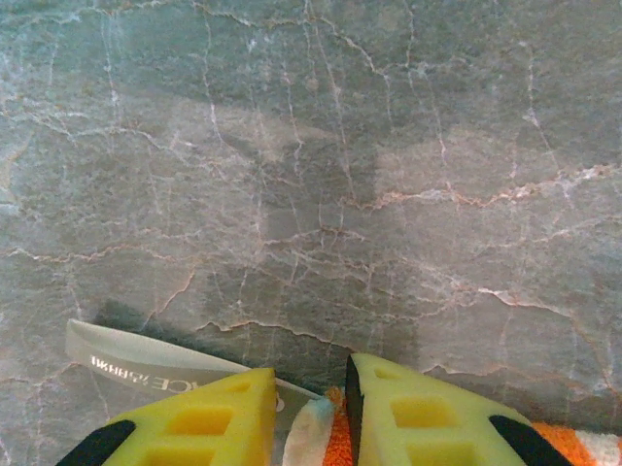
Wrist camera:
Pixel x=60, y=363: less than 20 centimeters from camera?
Yes.
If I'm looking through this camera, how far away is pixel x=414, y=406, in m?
0.067 meters.
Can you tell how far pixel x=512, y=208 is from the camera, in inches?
3.5 inches.
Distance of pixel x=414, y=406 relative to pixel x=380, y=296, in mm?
30 millimeters.
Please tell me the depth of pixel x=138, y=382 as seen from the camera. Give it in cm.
9.6 centimeters.
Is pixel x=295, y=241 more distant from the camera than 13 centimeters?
No.
